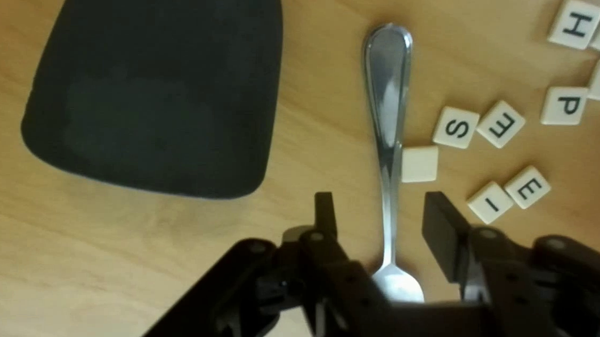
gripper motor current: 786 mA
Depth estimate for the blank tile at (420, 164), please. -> Approx. 20.0 cm.
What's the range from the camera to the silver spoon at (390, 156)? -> Approx. 20.0 cm.
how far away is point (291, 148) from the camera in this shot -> Approx. 19.9 cm.
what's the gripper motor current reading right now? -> 786 mA
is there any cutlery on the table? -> yes, there's a metal spoon lying there.
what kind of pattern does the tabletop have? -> it has a light wood grain running across it.
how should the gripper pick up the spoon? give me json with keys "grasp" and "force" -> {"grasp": "pinch across the narrow part of the handle", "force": "gentle but firm, since the metal is smooth"}
